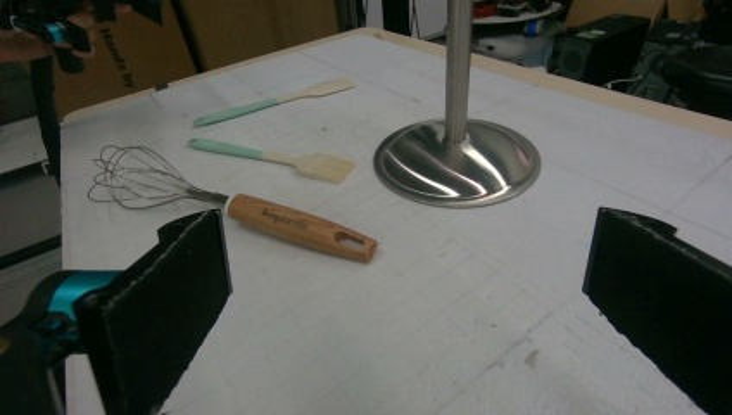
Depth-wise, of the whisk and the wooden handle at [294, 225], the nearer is the wooden handle.
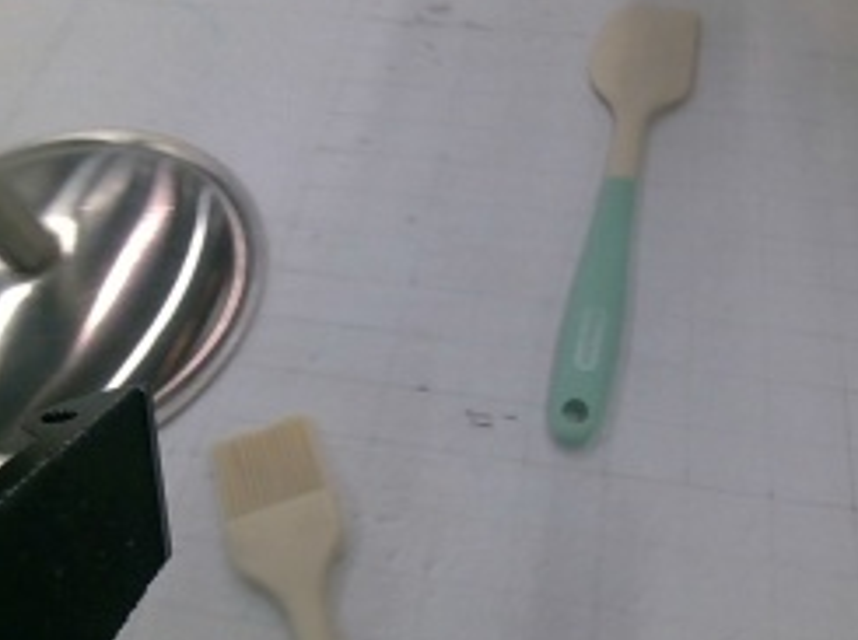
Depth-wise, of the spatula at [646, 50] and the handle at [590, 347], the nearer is the handle.
